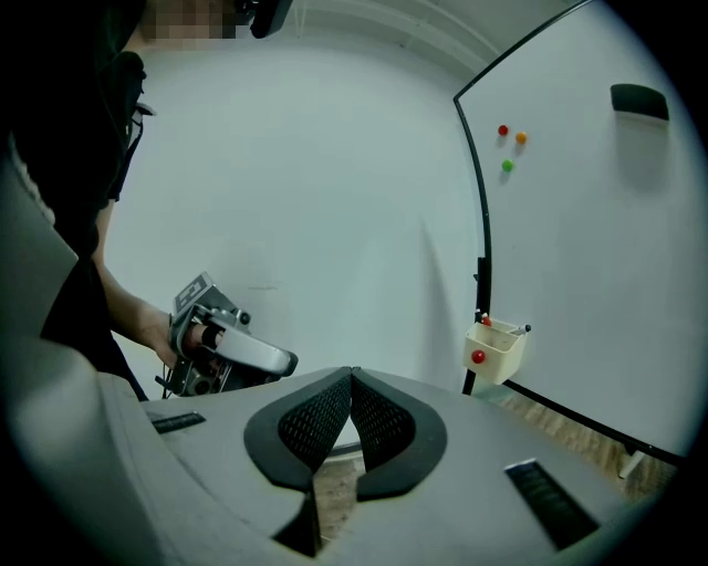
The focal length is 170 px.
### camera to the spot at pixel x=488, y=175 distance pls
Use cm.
Looks like 33.0 cm.

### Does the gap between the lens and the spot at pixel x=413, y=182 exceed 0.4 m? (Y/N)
Y

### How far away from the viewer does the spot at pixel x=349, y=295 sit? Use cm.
It's roughly 72.4 cm from the lens.

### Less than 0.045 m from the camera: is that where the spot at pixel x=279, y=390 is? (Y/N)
N

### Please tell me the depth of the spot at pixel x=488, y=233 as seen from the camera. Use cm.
Around 36.2 cm.

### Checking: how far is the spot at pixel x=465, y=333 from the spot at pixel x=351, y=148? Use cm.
127.1 cm

